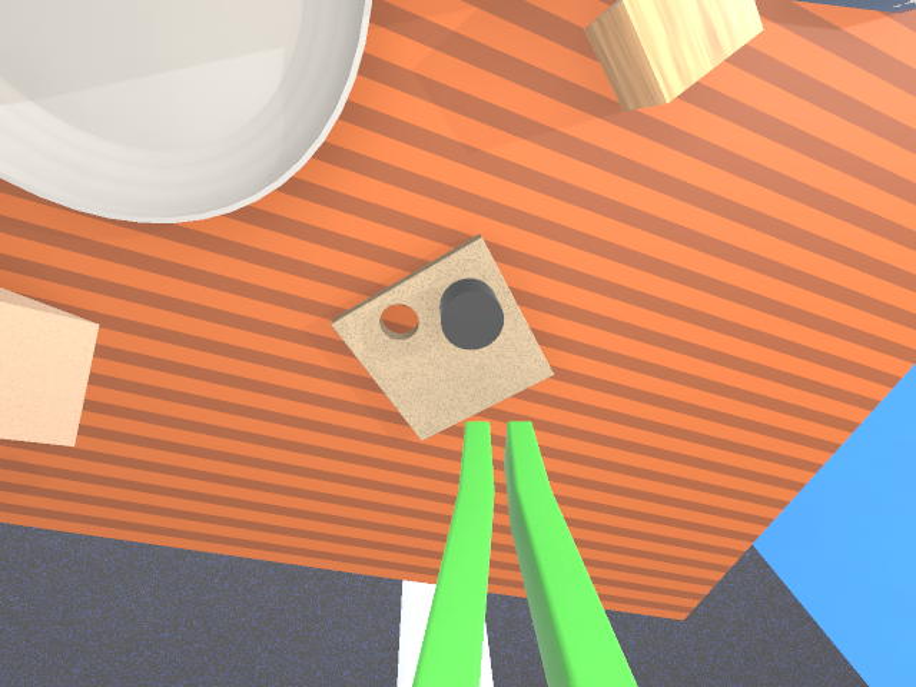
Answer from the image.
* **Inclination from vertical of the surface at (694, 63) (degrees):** 90 degrees
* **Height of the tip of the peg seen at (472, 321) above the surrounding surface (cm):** 2.1 centimetres
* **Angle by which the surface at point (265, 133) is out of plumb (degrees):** 65 degrees
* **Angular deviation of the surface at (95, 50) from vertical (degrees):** 90 degrees
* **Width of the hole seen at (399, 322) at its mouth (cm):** 2.1 centimetres
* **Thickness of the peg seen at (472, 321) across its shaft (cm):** 3.1 centimetres
